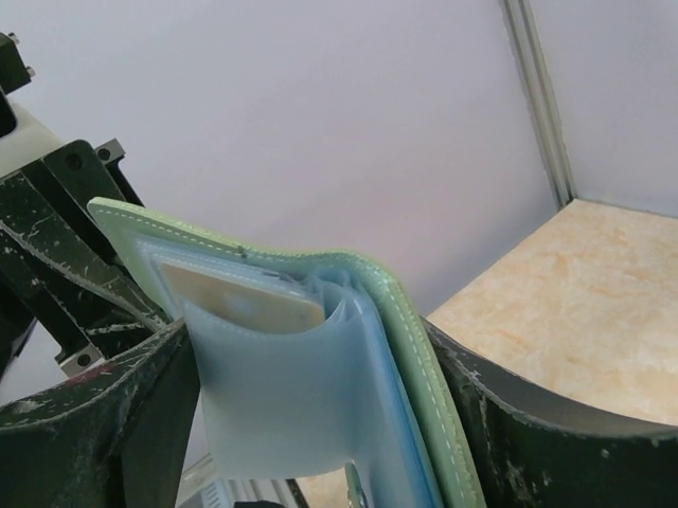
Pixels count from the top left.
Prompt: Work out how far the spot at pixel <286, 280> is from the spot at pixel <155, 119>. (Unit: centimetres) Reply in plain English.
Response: approx 55.7 cm

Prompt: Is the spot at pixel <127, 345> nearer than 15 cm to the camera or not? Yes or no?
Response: no

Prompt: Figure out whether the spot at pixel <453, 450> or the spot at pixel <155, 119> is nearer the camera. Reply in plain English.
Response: The spot at pixel <453, 450>, it seems.

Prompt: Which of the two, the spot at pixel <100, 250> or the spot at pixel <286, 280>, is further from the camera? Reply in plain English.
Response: The spot at pixel <100, 250>, it's more distant.

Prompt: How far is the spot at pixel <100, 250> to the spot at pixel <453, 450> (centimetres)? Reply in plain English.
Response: Somewhere around 16.9 cm.

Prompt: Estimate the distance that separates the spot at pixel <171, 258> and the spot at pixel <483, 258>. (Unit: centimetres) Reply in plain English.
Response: Roughly 83.4 cm in a straight line.

